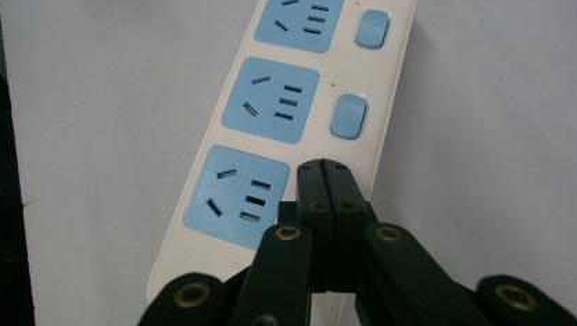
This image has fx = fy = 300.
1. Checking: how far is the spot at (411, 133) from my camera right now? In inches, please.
Maybe 5.7in.
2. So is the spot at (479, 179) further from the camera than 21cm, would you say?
No
